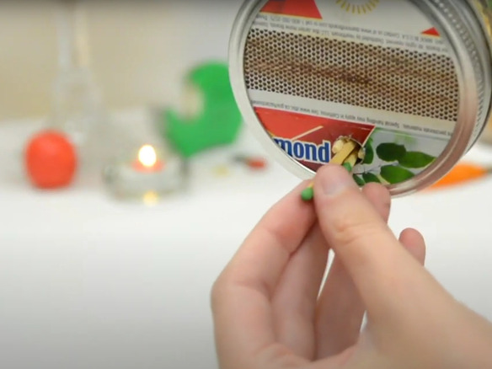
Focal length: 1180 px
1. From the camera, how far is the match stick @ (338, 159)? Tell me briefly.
Its depth is about 44.4 cm.
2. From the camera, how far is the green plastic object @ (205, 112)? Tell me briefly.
Its depth is about 78.3 cm.
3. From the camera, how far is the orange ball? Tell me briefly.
Its depth is about 71.6 cm.
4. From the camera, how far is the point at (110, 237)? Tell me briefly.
Its depth is about 65.9 cm.
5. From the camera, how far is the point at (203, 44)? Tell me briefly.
Its depth is about 91.5 cm.
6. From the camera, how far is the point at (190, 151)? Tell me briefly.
Its depth is about 78.6 cm.
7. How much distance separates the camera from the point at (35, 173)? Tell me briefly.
72.0 cm or so.
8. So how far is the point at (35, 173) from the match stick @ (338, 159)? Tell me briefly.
33.1 cm
